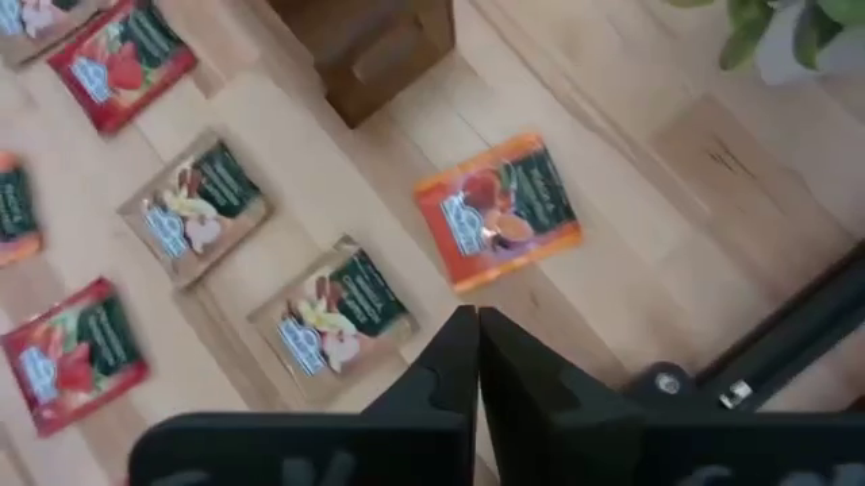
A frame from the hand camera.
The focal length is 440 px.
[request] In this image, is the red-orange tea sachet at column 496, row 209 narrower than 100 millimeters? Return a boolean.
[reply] True
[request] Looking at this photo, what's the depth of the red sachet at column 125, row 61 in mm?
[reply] That's 264 millimeters.
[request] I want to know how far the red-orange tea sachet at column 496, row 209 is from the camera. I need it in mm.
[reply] About 239 millimeters from the camera.
